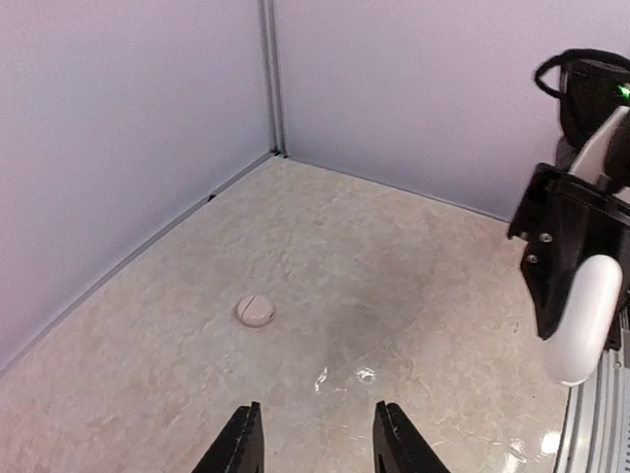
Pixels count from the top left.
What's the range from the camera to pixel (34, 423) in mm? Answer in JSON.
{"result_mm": 341}
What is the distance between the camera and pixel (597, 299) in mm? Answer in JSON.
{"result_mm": 127}
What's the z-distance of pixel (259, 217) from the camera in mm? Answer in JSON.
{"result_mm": 674}
